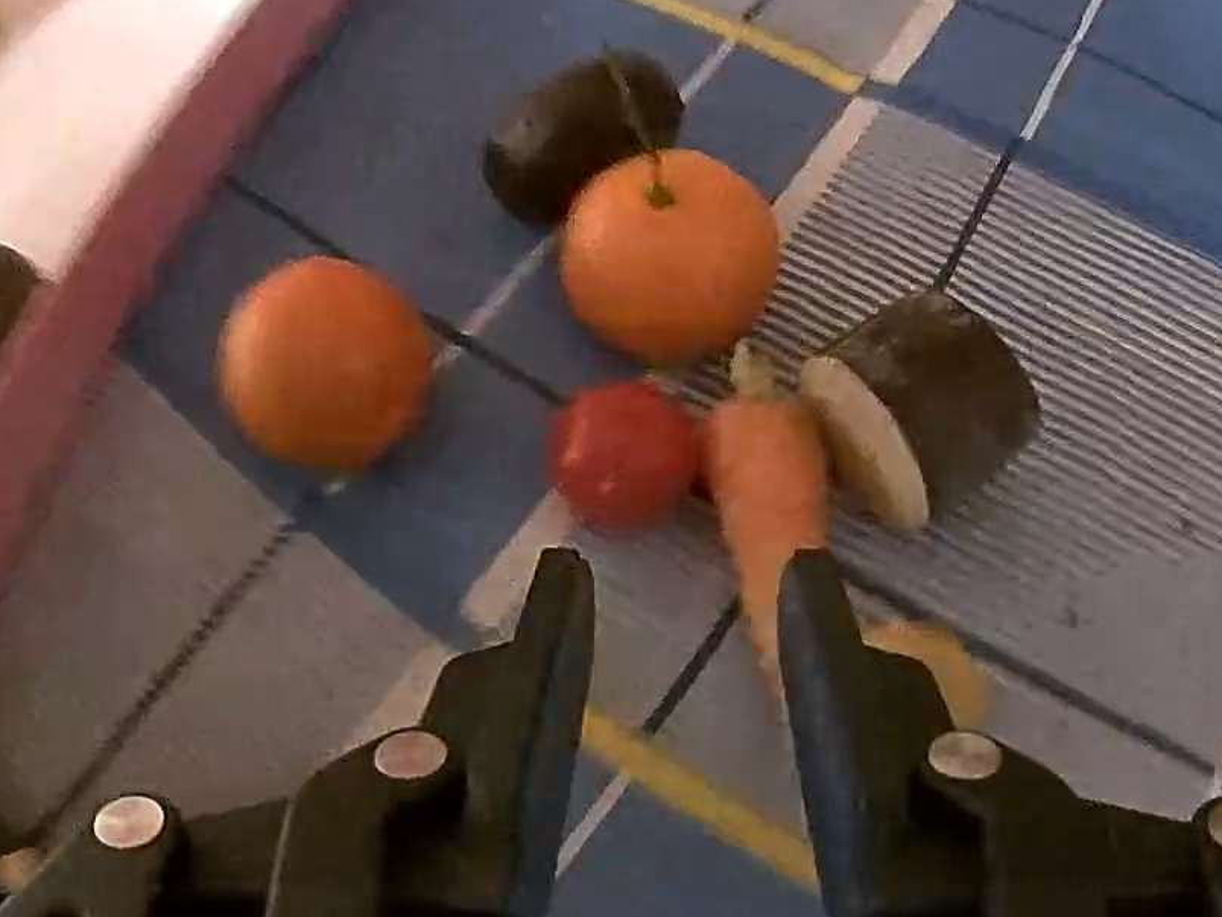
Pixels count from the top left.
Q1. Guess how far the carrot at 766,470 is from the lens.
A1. ~151 mm

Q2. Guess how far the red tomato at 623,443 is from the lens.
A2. ~153 mm

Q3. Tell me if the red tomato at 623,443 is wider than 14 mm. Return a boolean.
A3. true

